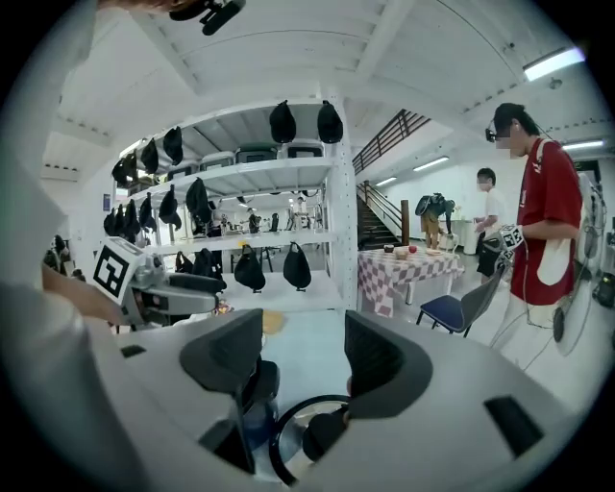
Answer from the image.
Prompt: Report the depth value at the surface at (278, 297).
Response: 913 millimeters from the camera.

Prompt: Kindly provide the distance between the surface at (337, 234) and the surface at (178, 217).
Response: Estimated: 937 millimeters.

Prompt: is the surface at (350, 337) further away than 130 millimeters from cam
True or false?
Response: false

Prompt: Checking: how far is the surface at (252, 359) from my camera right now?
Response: Depth: 74 millimeters.

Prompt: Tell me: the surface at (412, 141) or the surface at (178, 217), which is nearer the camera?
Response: Should be the surface at (178, 217).

